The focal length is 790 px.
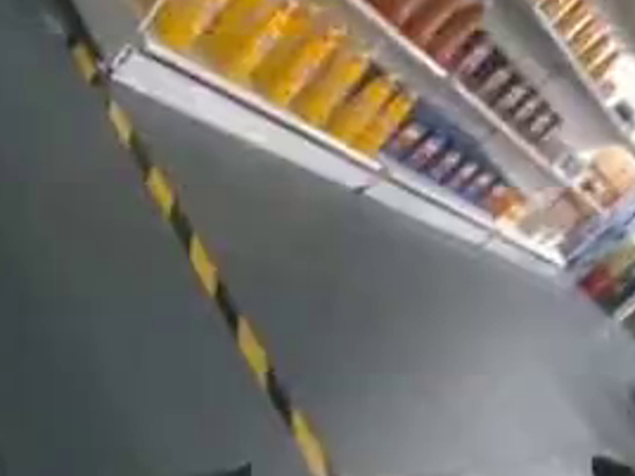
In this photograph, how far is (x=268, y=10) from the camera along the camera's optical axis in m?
1.788

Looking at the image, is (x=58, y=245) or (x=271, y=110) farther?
(x=271, y=110)

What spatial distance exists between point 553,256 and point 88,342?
3.371 meters

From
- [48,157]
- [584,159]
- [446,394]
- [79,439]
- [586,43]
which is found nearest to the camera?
[79,439]

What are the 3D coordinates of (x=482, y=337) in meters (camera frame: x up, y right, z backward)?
(-0.304, 0.506, -2.350)

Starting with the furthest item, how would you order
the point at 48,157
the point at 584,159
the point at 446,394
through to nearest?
the point at 584,159 > the point at 446,394 > the point at 48,157

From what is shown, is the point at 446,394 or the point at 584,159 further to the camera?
the point at 584,159

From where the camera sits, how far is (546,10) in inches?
92.66

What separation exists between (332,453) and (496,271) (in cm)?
222.2

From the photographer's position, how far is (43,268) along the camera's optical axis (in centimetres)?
104.2

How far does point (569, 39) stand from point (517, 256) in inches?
54.86

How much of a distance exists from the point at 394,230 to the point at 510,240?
1.188 metres

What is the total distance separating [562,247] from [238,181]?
2.752 m

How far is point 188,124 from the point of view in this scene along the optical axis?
1.810 meters

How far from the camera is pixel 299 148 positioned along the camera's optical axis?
215.1cm

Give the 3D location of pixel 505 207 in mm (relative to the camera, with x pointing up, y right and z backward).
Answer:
(130, 811, -3321)

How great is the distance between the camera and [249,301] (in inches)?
54.79

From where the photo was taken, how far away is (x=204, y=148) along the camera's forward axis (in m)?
1.784

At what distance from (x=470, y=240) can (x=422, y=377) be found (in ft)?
5.364

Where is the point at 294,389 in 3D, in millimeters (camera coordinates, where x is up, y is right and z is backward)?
(-246, -34, -1270)

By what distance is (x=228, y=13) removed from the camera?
69.49 inches

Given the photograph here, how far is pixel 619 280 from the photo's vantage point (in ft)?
15.861
